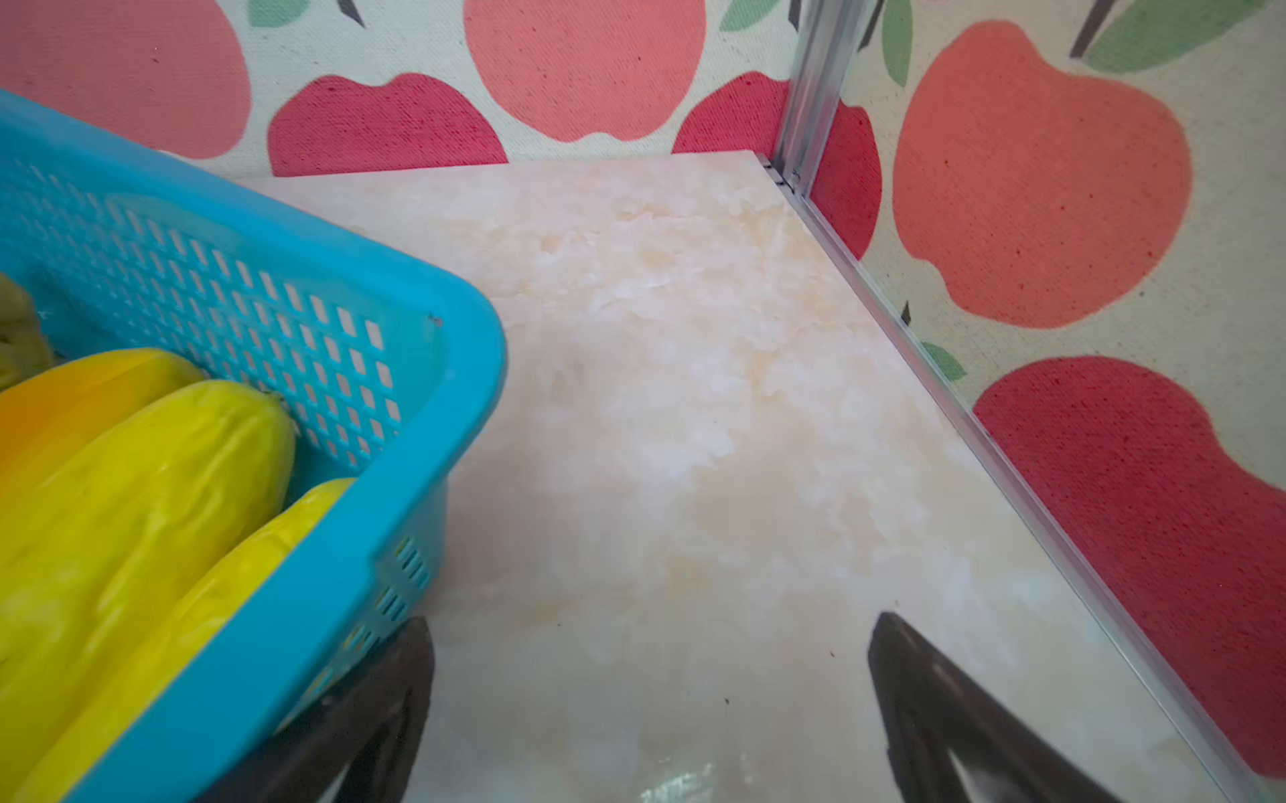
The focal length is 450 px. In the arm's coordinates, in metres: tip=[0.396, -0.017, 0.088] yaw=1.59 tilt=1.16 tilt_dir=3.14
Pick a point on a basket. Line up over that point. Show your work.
Basket: at (154, 255)
Spot straight below the gripper: (632, 695)
Error right in the picture: about -0.176 m
Error up in the picture: about 0.115 m
Picture right, in the arm's axes = (cos(yaw), sin(yaw)) = (cos(1.59), sin(1.59)) = (-0.019, 1.000)
Picture up, in the arm's axes = (-sin(yaw), cos(yaw)) = (-1.000, -0.019)
Move = error right * picture right + error up * picture up = -0.176 * (-0.019, 1.000) + 0.115 * (-1.000, -0.019) = (-0.112, -0.178) m
New position = tip + move = (0.396, -0.017) + (-0.112, -0.178) = (0.284, -0.195) m
Distance to move = sqrt((-0.112)^2 + (-0.178)^2) = 0.210 m
Lined up already (within 0.02 m)? 0.210 >= 0.02, so no
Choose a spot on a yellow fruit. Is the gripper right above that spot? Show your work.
Yellow fruit: at (171, 486)
Spot straight below the gripper: (632, 695)
Error right in the picture: about -0.133 m
Error up in the picture: about 0.040 m
Picture right, in the arm's axes = (cos(yaw), sin(yaw)) = (cos(1.59), sin(1.59)) = (-0.019, 1.000)
Picture up, in the arm's axes = (-sin(yaw), cos(yaw)) = (-1.000, -0.019)
Move = error right * picture right + error up * picture up = -0.133 * (-0.019, 1.000) + 0.040 * (-1.000, -0.019) = (-0.037, -0.134) m
New position = tip + move = (0.396, -0.017) + (-0.037, -0.134) = (0.359, -0.151) m
Distance to move = sqrt((-0.037)^2 + (-0.134)^2) = 0.139 m
Lined up (within 0.02 m)? 0.139 >= 0.02, so no
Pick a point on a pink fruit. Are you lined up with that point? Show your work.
Pink fruit: at (345, 126)
Spot straight below the gripper: (632, 695)
Error right in the picture: about -0.235 m
Error up in the picture: about 0.357 m
Picture right, in the arm's axes = (cos(yaw), sin(yaw)) = (cos(1.59), sin(1.59)) = (-0.019, 1.000)
Picture up, in the arm's axes = (-sin(yaw), cos(yaw)) = (-1.000, -0.019)
Move = error right * picture right + error up * picture up = -0.235 * (-0.019, 1.000) + 0.357 * (-1.000, -0.019) = (-0.353, -0.242) m
New position = tip + move = (0.396, -0.017) + (-0.353, -0.242) = (0.043, -0.259) m
Distance to move = sqrt((-0.353)^2 + (-0.242)^2) = 0.428 m
Lined up (within 0.02 m)? 0.428 >= 0.02, so no
